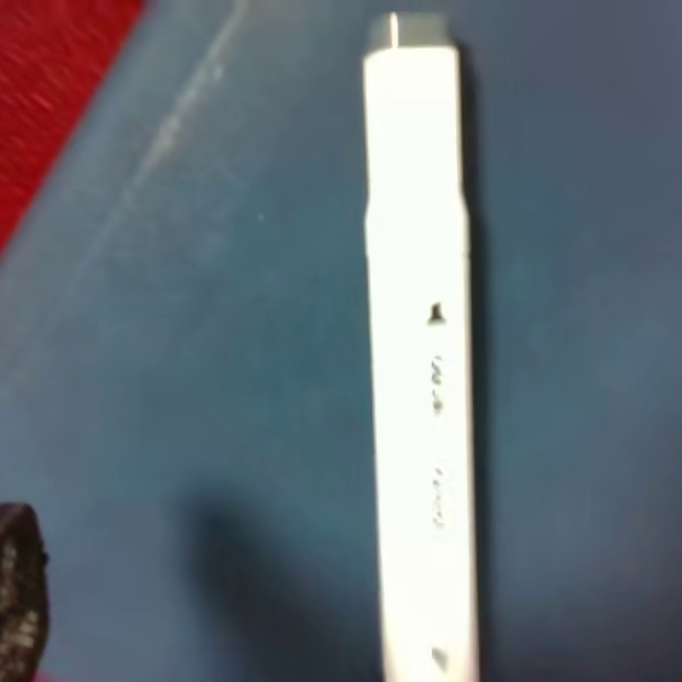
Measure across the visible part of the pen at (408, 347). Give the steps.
Physical size ≈ 1.5 cm
Endpoints: (371, 349), (470, 346)
Apparent size = √((470 - 371)² + (349 - 346)²) = 99 px
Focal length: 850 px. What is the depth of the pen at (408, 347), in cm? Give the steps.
Distance from the camera = focal length · physical size / apparent size = 850 · 1.5 / 99 = 12.9 cm
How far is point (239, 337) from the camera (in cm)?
14.8
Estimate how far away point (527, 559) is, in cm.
15.1
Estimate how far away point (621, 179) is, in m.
0.14
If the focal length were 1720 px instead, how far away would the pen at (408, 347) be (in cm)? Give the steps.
Distance from the camera = focal length · physical size / apparent size = 1720 · 1.5 / 99 = 26.1 cm
